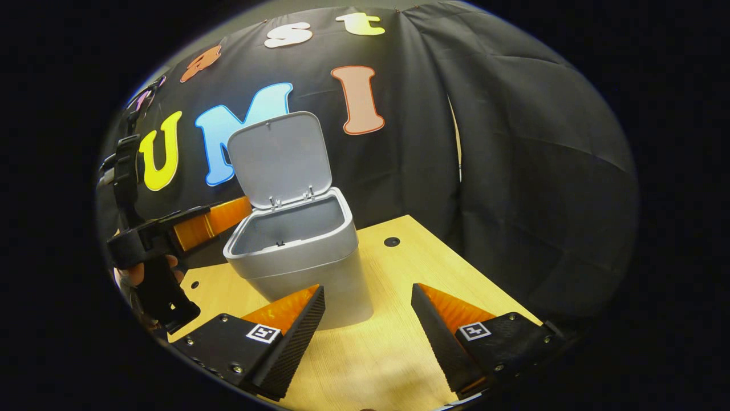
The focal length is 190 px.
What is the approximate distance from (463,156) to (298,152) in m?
0.503

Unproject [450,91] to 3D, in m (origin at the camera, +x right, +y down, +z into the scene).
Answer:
(0.277, -0.443, 0.431)

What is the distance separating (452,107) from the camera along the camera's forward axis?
466mm

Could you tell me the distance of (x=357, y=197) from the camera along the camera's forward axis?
59.8 cm

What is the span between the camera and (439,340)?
72 millimetres

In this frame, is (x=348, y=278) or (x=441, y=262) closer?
(x=348, y=278)

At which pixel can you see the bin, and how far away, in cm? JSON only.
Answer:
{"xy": [311, 268], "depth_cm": 21.0}

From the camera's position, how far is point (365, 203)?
2.030ft

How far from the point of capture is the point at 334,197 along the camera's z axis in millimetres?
343

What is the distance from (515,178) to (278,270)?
2.011ft

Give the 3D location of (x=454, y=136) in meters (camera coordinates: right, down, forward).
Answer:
(0.300, -0.284, 0.525)

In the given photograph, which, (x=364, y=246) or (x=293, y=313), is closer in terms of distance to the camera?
(x=293, y=313)

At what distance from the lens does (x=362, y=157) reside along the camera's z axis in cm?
55.2

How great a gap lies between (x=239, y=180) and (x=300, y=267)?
0.236m

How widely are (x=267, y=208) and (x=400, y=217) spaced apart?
1.621 ft

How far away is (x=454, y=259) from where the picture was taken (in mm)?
426

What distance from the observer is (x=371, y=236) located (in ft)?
1.997

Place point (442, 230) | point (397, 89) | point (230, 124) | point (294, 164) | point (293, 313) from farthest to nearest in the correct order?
point (442, 230) → point (397, 89) → point (230, 124) → point (294, 164) → point (293, 313)

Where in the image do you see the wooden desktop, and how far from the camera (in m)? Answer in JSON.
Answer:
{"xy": [410, 268], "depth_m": 0.442}
